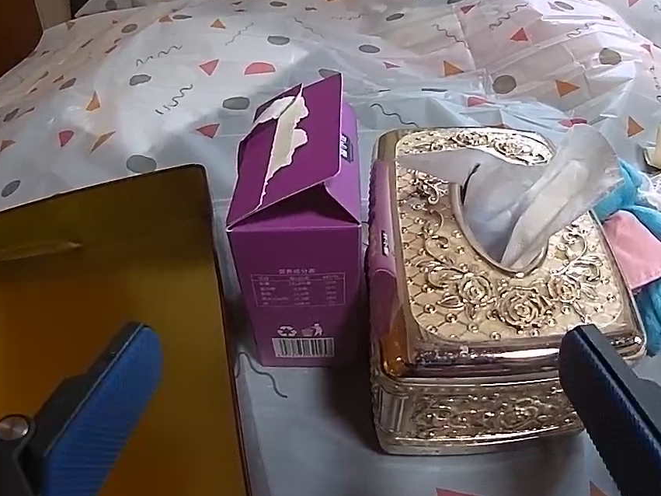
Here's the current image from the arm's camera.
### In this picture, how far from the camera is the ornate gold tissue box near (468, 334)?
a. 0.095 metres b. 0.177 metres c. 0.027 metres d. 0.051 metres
b

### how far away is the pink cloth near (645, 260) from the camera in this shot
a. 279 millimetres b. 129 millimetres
a

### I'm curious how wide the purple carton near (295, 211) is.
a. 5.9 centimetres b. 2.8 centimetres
a

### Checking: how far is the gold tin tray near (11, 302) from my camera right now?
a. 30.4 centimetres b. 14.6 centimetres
a

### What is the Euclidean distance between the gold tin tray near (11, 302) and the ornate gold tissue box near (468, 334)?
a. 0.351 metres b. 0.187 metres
a

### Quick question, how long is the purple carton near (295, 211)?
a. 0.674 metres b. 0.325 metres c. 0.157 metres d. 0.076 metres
c

